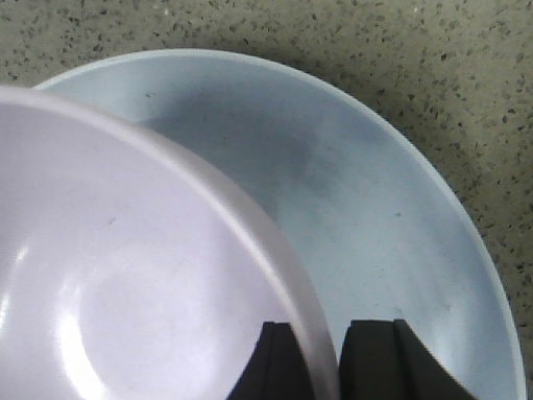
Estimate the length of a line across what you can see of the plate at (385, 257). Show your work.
True span ≈ 15.6 cm
Edge pixels: (152, 51), (524, 380)
Apparent span = √((524 - 152)² + (380 - 51)²) = 497 px
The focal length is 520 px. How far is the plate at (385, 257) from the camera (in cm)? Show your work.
Distance = focal length × true span / apparent span = 520 × 15.6 / 497 = 16.3 cm
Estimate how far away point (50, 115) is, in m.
0.12
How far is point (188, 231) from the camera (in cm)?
14.8
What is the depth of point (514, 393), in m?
0.14
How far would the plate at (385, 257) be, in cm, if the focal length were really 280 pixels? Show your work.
Distance = focal length × true span / apparent span = 280 × 15.6 / 497 = 8.8 cm
